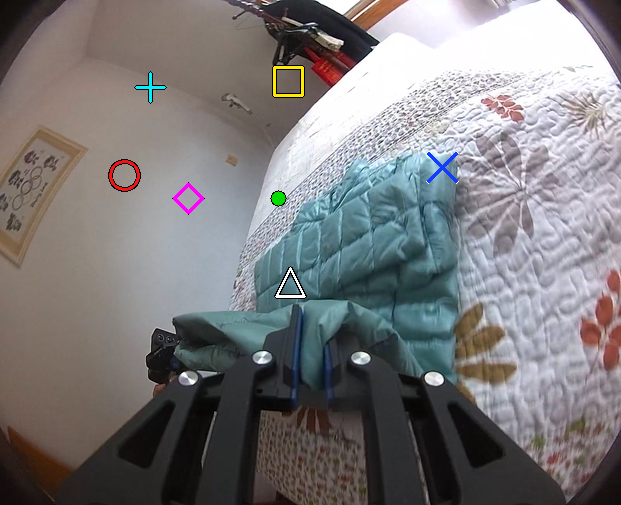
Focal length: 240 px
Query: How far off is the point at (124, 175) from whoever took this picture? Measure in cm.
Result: 111.1 cm
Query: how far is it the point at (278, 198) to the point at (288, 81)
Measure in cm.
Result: 130.2 cm
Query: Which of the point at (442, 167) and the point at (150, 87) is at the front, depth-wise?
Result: the point at (442, 167)
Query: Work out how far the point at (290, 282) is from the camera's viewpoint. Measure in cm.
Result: 44.5 cm
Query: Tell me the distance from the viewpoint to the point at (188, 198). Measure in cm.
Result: 138.7 cm
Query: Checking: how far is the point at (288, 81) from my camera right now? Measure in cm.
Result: 150.1 cm
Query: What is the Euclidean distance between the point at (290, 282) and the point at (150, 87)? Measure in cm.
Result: 228.9 cm
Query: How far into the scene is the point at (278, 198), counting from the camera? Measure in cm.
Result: 89.3 cm
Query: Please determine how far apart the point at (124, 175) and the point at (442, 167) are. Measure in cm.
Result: 167.9 cm
